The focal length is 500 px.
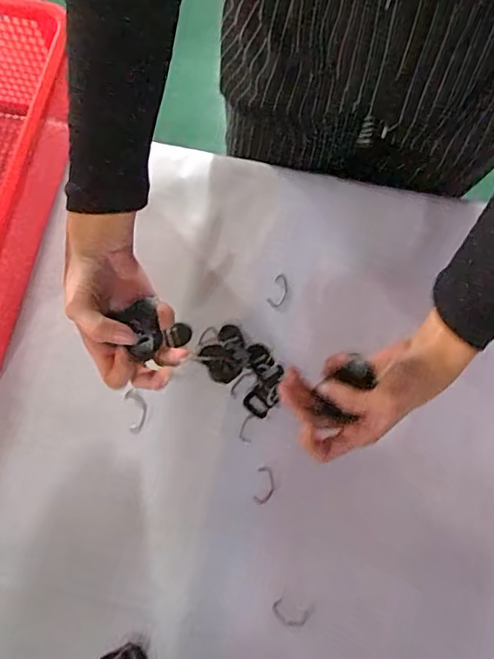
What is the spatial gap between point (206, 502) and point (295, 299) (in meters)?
0.212

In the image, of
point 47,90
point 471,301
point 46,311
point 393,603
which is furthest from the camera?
point 46,311

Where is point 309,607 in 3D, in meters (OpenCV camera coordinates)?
(0.055, 0.244, 0.452)

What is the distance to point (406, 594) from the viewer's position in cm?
45.9

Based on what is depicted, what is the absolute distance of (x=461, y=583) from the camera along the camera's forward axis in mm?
459

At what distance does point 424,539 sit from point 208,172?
16.77 inches

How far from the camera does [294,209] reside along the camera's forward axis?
20.48 inches

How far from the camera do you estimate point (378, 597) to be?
0.458m

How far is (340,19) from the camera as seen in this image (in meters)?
0.420

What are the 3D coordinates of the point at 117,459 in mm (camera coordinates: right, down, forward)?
(-122, 122, 479)

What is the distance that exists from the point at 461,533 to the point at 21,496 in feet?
1.341

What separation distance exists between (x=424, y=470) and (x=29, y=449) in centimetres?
37.6

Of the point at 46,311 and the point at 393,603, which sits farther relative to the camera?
the point at 46,311

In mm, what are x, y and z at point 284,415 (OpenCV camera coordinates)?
(36, 81, 481)

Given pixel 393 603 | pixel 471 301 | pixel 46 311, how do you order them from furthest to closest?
pixel 46 311 > pixel 393 603 > pixel 471 301

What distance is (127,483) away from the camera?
0.474 meters

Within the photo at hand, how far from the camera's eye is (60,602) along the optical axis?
1.490 feet

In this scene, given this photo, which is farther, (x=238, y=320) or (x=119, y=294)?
(x=238, y=320)

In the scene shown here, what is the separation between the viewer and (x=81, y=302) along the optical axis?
37.6cm

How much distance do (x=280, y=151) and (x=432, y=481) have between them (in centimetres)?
36.5

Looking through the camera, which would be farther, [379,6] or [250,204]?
[250,204]

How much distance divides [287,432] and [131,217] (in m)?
0.242

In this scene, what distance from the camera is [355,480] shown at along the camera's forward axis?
473 mm
